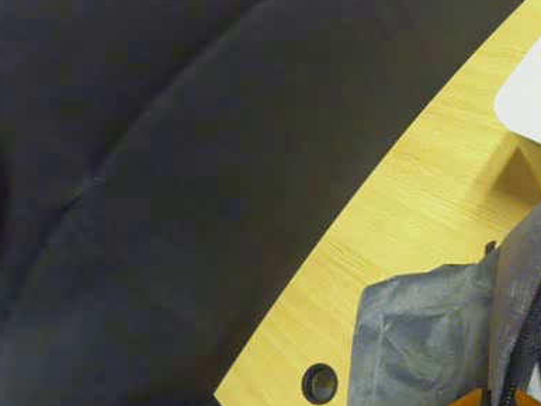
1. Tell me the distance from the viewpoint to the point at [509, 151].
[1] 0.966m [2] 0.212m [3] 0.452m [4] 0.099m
3
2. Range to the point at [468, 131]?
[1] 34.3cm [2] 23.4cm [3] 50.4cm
3
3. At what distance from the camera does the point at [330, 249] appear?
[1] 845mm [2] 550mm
2
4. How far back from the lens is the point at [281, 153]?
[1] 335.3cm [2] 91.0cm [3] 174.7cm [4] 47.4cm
4
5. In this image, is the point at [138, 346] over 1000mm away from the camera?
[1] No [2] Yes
1
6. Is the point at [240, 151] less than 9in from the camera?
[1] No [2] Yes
1
